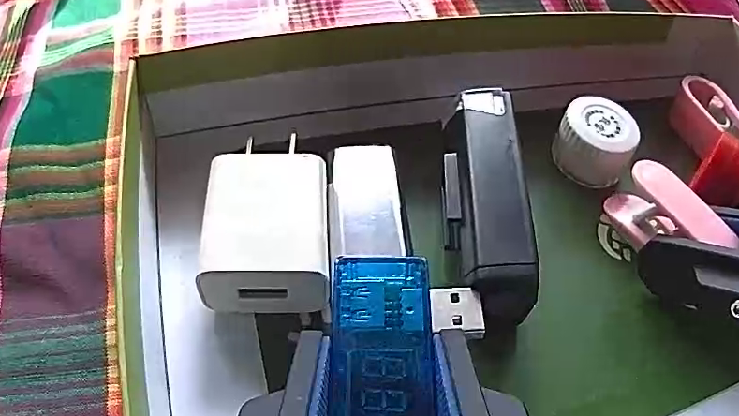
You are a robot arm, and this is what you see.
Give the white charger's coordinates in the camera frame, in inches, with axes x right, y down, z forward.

(-1.1, 0.3, 5.5)

